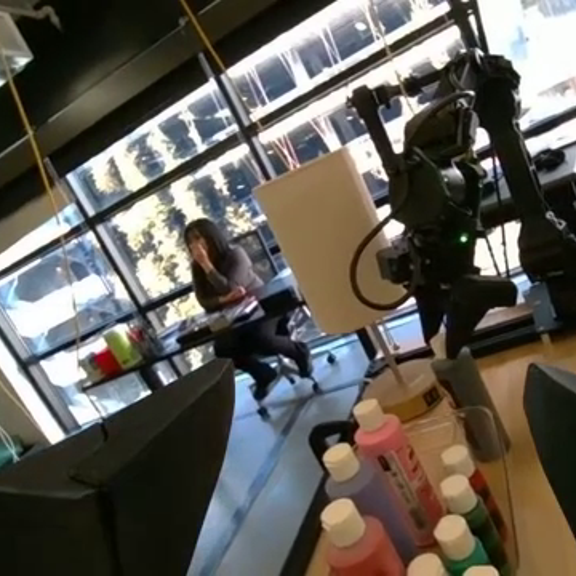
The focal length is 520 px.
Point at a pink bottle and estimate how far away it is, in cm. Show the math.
Pixel: (380, 437)
Edges: (361, 401), (433, 541)
Apparent size = √((433 − 361)² + (541 − 401)²) = 157 px
Real size ≈ 16.5 cm
Depth = focal length × real size / apparent size = 520 × 16.5 / 157 = 54.6 cm
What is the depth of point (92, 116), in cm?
356.9
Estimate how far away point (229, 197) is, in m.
3.737
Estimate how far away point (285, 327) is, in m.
2.973
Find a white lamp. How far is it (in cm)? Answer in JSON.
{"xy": [316, 202], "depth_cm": 72.4}
